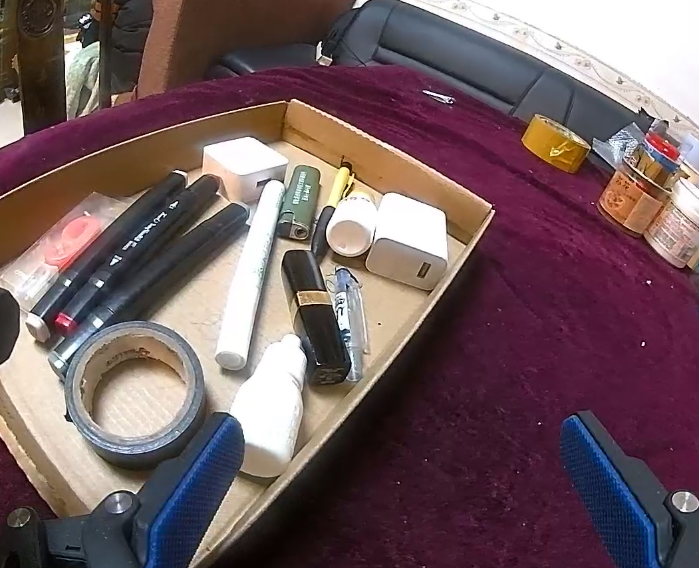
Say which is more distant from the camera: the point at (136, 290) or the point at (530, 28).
point at (530, 28)
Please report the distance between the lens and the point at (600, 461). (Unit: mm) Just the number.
76
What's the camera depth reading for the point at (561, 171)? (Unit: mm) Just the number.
551
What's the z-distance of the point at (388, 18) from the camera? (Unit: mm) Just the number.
1437
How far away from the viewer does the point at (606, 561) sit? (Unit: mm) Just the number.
140
